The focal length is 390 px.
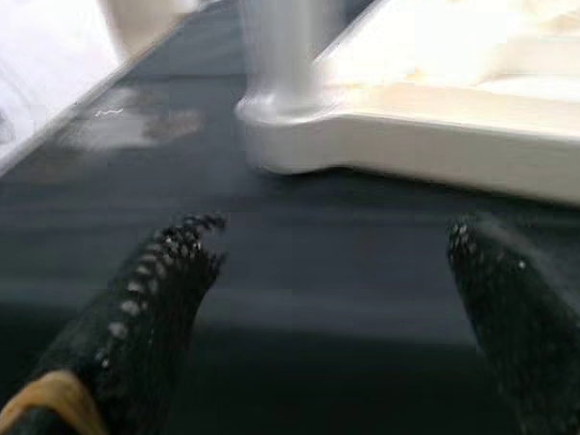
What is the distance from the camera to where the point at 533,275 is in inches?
2.66

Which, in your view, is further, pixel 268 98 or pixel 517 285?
pixel 268 98

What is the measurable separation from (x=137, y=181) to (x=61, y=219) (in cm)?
5.3

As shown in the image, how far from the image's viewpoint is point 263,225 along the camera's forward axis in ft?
0.736

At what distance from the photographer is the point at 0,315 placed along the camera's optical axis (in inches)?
7.98

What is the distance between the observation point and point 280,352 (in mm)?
177

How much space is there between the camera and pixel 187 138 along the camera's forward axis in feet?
1.043

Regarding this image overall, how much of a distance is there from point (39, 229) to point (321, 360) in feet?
0.617

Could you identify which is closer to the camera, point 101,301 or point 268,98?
point 101,301

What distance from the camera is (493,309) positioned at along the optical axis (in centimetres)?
7.8

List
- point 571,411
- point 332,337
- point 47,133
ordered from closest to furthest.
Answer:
1. point 571,411
2. point 332,337
3. point 47,133

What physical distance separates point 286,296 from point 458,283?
0.328ft

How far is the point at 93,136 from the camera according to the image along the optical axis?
13.13 inches

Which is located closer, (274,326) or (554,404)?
(554,404)

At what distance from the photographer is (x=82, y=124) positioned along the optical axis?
0.353 m

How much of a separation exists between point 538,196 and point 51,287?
0.262 meters

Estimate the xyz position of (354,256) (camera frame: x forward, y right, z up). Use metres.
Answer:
(0.197, 0.033, -0.020)

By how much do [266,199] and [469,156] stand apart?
11.9 centimetres

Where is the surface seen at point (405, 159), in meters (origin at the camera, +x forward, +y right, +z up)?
(0.227, 0.068, 0.034)

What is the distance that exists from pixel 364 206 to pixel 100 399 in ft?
0.612

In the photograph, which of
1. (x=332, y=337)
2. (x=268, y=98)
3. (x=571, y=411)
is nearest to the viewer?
(x=571, y=411)

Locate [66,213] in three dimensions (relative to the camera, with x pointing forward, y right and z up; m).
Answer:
(0.250, -0.144, 0.002)

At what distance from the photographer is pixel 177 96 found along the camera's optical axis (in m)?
0.389
